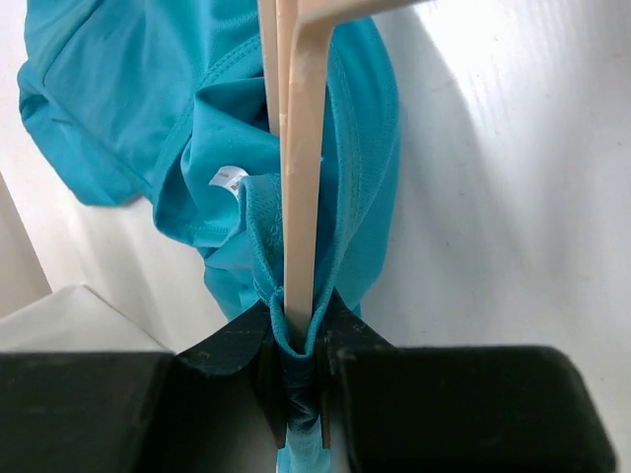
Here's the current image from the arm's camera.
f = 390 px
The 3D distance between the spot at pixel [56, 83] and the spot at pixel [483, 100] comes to 29.4 cm.
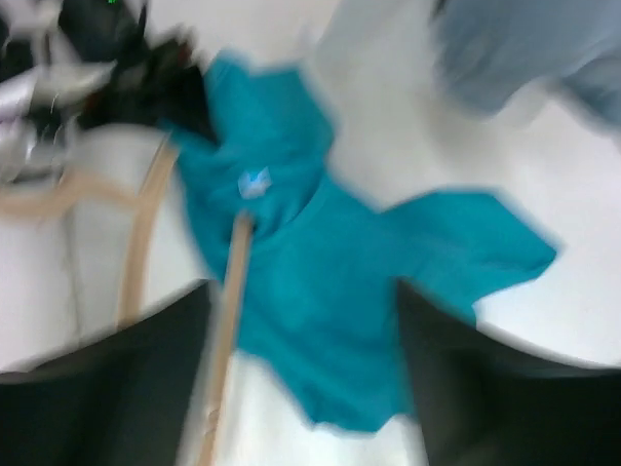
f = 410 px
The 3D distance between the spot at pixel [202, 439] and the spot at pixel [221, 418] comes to 2.3 cm.
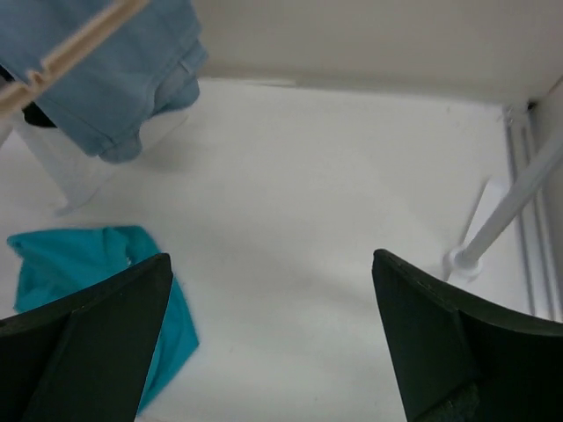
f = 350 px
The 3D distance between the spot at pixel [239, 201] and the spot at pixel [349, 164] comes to 23.1 cm.
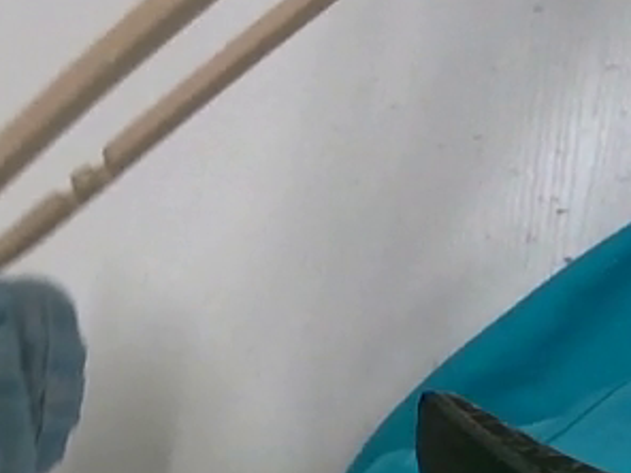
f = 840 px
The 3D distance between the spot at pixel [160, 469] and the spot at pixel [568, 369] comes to 23.7 cm.
